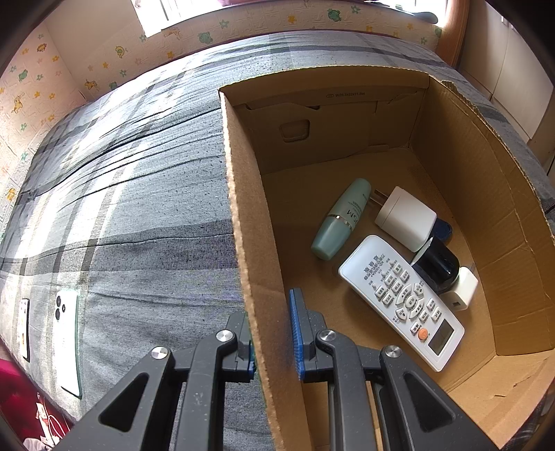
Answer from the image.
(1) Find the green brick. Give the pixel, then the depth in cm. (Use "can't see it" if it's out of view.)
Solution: can't see it
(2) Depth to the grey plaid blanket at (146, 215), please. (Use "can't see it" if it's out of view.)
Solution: 24.4 cm
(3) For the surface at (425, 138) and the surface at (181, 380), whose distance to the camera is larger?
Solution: the surface at (425, 138)
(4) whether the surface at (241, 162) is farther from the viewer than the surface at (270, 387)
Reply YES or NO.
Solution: YES
